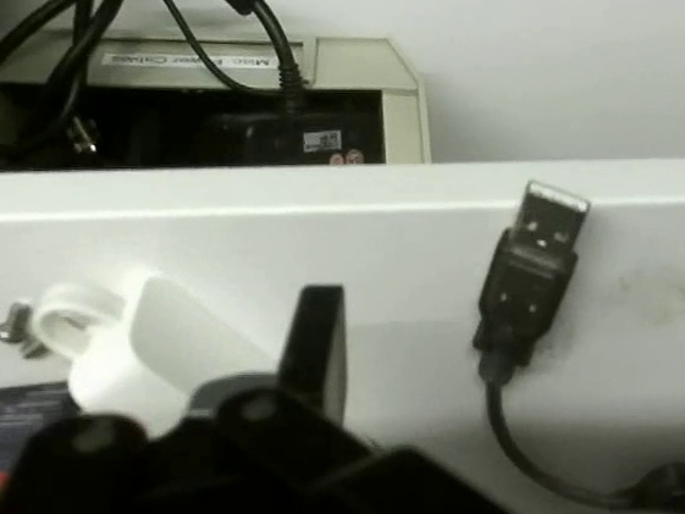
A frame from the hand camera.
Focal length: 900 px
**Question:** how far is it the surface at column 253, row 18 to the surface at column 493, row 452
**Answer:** 32.8 cm

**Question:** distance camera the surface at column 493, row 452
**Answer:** 21.5 cm

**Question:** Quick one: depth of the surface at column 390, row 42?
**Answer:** 45.1 cm

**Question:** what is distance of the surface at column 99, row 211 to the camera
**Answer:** 18.0 cm

